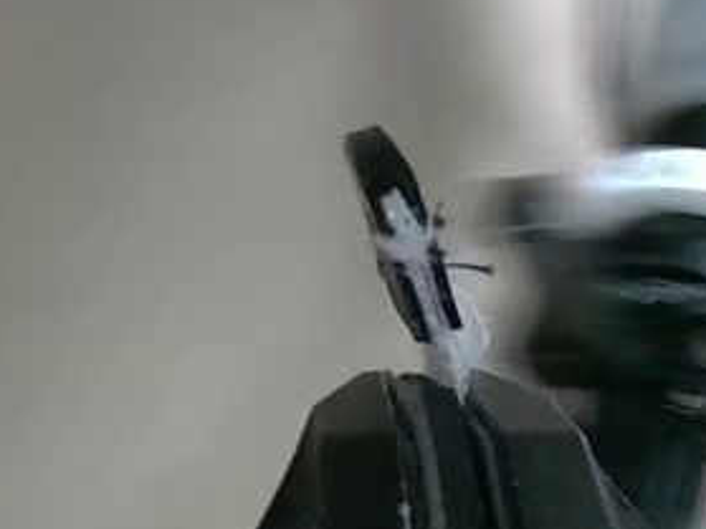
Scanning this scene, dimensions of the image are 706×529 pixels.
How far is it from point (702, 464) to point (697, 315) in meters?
0.028

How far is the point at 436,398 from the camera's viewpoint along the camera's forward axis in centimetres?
7.9

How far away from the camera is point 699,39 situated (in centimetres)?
22.1

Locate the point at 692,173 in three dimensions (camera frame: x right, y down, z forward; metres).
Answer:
(0.059, -0.016, 0.174)

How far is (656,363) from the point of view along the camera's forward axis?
0.178 metres

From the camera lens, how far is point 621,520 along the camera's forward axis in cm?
6.9

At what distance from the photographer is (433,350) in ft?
0.289

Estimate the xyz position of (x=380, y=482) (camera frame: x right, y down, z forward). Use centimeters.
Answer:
(0.2, 1.5, 6.9)

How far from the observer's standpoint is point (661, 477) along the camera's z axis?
0.177 m

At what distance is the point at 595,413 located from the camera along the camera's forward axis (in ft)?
0.601

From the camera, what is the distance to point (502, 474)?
0.230 feet

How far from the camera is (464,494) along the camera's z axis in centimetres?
6.9

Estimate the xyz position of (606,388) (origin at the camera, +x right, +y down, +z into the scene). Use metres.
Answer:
(0.046, 0.023, 0.183)
